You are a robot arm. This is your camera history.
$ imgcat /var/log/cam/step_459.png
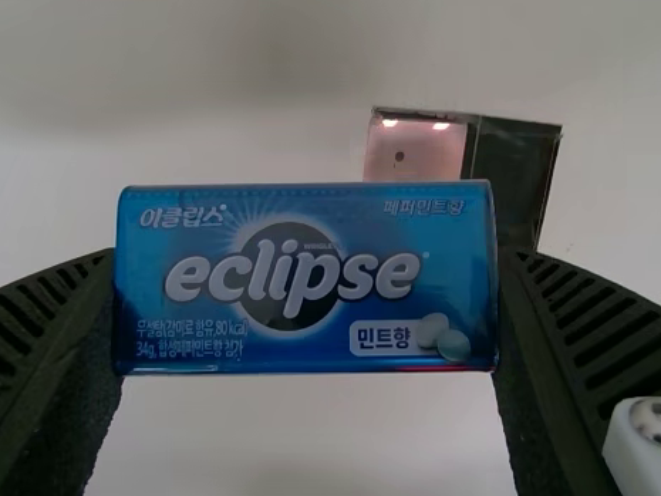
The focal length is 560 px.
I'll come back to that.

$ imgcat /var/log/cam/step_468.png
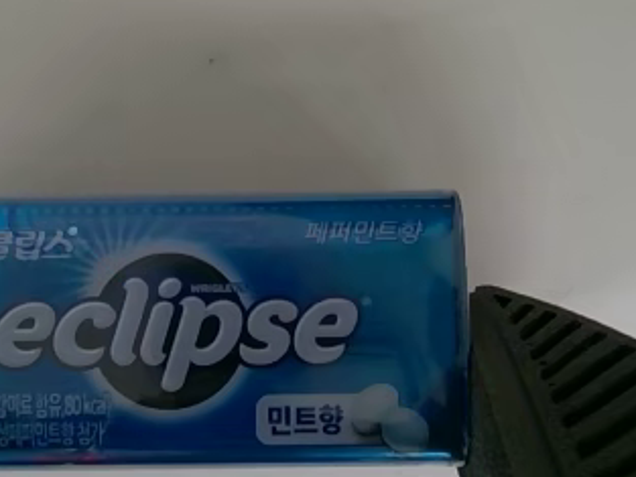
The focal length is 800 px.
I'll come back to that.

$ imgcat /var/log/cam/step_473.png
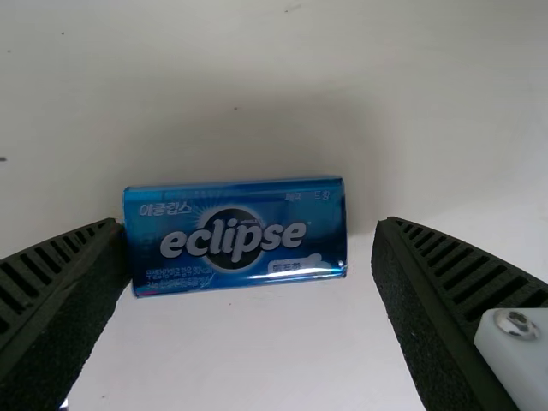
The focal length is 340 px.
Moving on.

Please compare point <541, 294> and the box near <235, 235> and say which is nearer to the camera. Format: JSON {"result": "point <541, 294>"}
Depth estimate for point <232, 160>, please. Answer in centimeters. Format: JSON {"result_cm": 12.2}
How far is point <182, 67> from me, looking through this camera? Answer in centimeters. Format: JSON {"result_cm": 11.6}
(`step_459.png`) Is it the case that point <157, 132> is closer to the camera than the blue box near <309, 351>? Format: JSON {"result": false}
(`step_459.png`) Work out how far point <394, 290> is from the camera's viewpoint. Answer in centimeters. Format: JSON {"result_cm": 10.5}
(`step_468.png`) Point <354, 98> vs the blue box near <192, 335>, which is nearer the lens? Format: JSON {"result": "blue box near <192, 335>"}
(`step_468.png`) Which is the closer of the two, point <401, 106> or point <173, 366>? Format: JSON {"result": "point <173, 366>"}
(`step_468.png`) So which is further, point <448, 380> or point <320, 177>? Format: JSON {"result": "point <320, 177>"}
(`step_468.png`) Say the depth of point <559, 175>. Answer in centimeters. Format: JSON {"result_cm": 14.2}
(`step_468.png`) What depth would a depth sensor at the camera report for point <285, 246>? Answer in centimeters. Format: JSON {"result_cm": 10.6}
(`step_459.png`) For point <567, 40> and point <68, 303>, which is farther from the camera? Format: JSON {"result": "point <567, 40>"}
